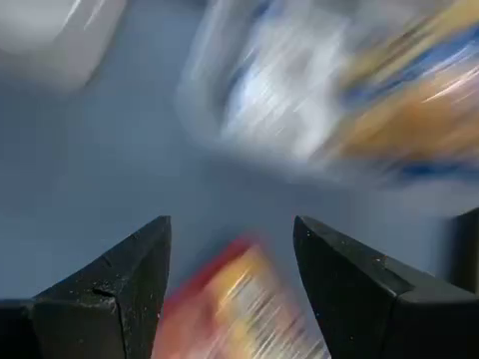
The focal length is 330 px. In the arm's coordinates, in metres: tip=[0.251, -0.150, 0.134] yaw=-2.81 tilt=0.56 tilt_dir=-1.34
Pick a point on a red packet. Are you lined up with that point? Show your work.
Red packet: pixel (232, 289)
Going straight down, the gripper lands at: (214, 239)
Offset right in the picture ≈ 0.009 m
Offset up in the picture ≈ -0.034 m
Picture right, in the arm's axes = (cos(yaw), sin(yaw)) = (cos(-2.81), sin(-2.81)) = (-0.946, -0.326)
Picture up, in the arm's axes = (-sin(yaw), cos(yaw)) = (0.326, -0.946)
Move = offset right · picture right + offset up · picture up = 0.009 · (-0.946, -0.326) + (-0.034) · (0.326, -0.946) = (-0.020, 0.029) m
Target = tip + move = (0.251, -0.150) + (-0.020, 0.029) = (0.231, -0.121) m
Length of the move = √((-0.020)² + 0.029²) = 0.035 m
Lined up (within 0.02 m)? 0.035 ≥ 0.02, so no
